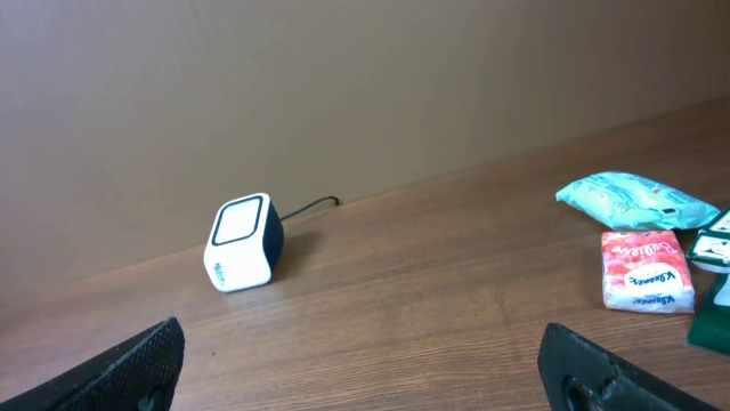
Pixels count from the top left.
Input: Estimate the straight-line distance from the gripper tips to the teal packet at column 630, row 201. Answer in cm. Tell me briefly.
Output: 37.3 cm away.
